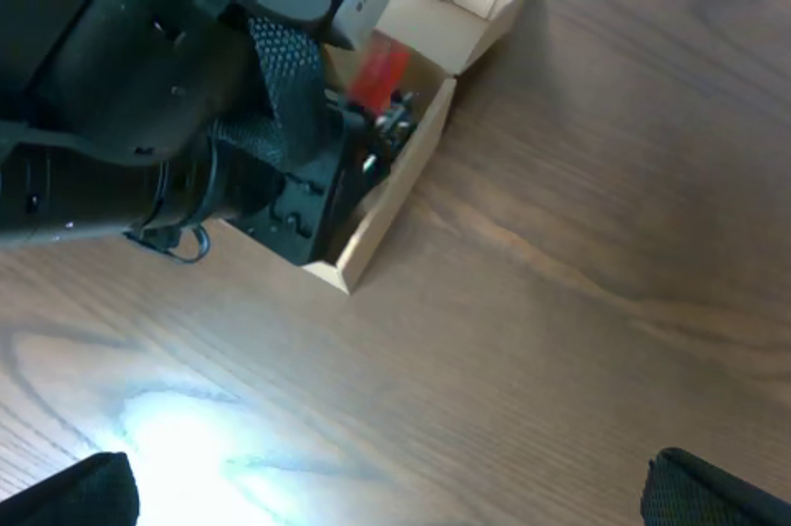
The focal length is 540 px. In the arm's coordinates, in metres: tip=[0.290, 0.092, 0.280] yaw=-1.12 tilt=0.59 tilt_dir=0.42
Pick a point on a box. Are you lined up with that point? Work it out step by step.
Box: at (447, 32)
Going straight down, the gripper lands at: (378, 408)
Offset right in the picture ≈ 0.042 m
Offset up in the picture ≈ 0.244 m
Picture right, in the arm's axes = (cos(yaw), sin(yaw)) = (cos(-1.12), sin(-1.12)) = (0.436, -0.900)
Picture up, in the arm's axes = (-sin(yaw), cos(yaw)) = (0.900, 0.436)
Move = offset right × picture right + offset up × picture up = 0.042 × (0.436, -0.900) + 0.244 × (0.900, 0.436) = (0.238, 0.069) m
New position = tip + move = (0.290, 0.092) + (0.238, 0.069) = (0.528, 0.161) m
Length of the move = √(0.238² + 0.069²) = 0.248 m
Lined up (within 0.02 m)? 0.248 ≥ 0.02, so no
